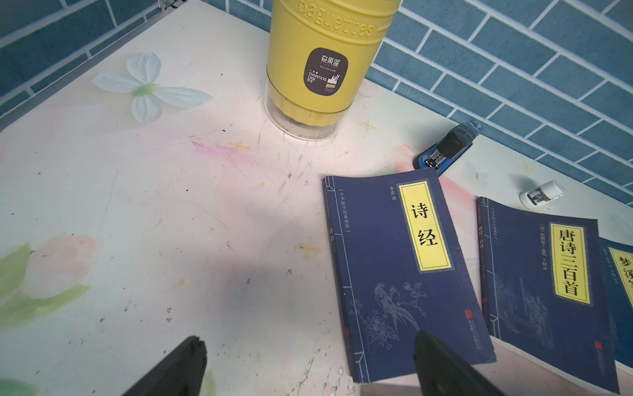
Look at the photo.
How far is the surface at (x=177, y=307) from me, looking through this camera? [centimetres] 17.0 cm
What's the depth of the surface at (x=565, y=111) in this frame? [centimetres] 37.9 cm
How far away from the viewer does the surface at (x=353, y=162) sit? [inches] 11.4 in
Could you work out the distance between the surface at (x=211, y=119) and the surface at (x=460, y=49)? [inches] 15.6 in
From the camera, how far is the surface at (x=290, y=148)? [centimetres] 27.3 cm
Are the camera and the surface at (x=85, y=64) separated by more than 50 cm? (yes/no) no
